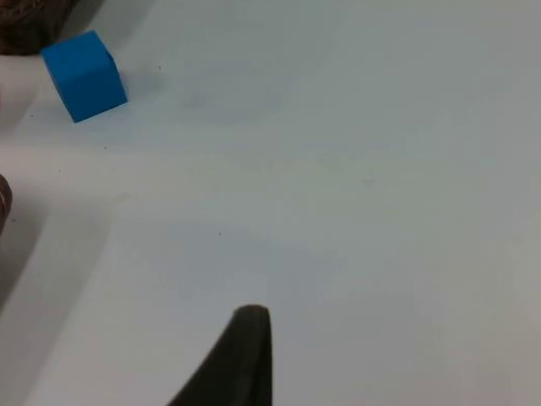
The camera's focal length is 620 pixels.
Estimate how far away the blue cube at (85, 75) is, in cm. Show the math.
True size ≈ 6.6 cm
Edge pixels: (70, 39), (101, 111)
Apparent size = √((101 - 70)² + (111 - 39)²) = 78 px
Depth = focal length · true size / apparent size = 620 · 6.6 / 78 = 52.5 cm
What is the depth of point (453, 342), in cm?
40.3
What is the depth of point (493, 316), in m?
0.414
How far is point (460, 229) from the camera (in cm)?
46.0
